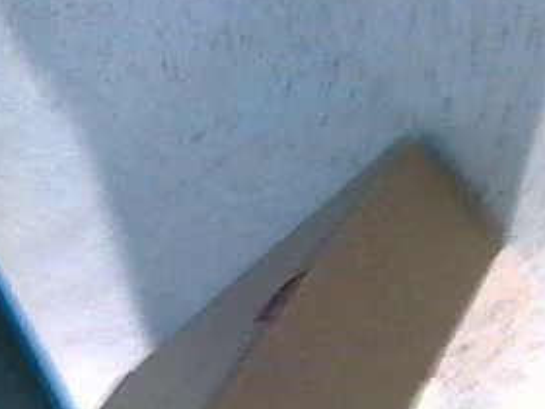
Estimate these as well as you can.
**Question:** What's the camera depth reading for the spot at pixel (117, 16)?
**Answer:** 39.1 centimetres, roughly.

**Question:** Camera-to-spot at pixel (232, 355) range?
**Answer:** Close to 20.9 centimetres.

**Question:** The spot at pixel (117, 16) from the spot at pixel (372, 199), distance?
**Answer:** It's about 20.2 centimetres.

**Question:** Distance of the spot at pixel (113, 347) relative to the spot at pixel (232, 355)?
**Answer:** Best guess: 41.9 centimetres.

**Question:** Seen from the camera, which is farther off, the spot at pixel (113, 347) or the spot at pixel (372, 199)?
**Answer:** the spot at pixel (113, 347)

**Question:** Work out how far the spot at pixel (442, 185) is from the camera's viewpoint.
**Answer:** It's roughly 27.1 centimetres from the lens.

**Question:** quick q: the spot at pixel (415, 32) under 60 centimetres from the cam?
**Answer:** Yes

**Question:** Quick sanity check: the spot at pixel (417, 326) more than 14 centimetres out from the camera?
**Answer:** Yes

